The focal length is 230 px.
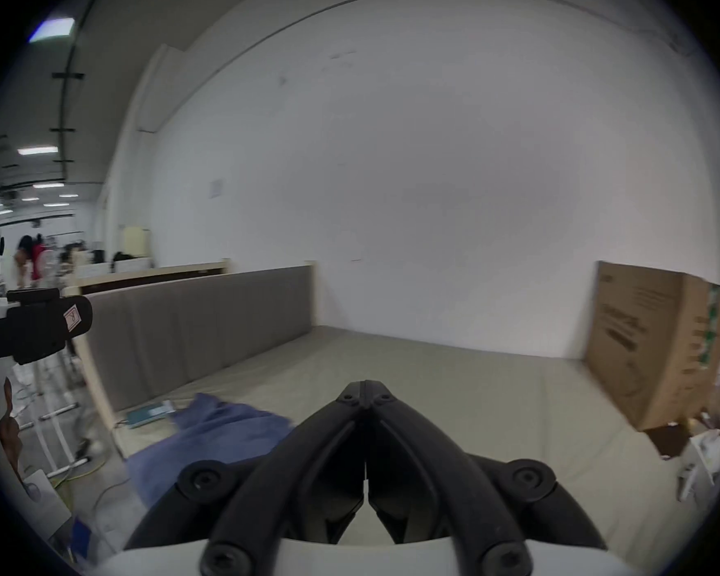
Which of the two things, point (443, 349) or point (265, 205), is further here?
point (265, 205)

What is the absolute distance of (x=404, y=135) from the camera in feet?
3.315

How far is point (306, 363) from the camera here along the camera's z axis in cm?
88.1

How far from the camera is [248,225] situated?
154.3 cm

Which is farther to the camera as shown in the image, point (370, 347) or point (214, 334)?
point (370, 347)

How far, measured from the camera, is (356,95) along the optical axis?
1068 mm

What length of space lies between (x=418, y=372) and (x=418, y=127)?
114.2 cm

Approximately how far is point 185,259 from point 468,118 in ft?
9.037

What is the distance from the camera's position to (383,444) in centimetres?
7.4

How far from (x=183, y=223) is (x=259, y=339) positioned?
6.734ft

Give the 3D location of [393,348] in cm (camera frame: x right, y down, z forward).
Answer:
(15.5, 27.8, 104.1)

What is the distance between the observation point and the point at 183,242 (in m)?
2.049

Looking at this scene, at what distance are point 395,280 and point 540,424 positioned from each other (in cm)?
88.5

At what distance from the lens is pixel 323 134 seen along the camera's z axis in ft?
3.924

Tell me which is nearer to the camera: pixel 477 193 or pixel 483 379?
pixel 483 379

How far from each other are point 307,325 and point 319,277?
0.947ft

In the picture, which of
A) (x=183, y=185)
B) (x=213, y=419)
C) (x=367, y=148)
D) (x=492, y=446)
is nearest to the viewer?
(x=492, y=446)

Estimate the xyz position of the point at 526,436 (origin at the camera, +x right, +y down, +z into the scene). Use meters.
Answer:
(0.436, 0.392, 0.424)

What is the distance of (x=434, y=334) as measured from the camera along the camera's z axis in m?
1.104

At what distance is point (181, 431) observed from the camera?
405 millimetres

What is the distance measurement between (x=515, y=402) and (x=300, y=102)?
1.977 meters

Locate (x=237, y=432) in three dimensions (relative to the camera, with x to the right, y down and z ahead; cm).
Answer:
(-31.0, 36.2, 46.0)

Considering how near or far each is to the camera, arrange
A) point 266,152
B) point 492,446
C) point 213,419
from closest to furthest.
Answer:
point 492,446 < point 213,419 < point 266,152
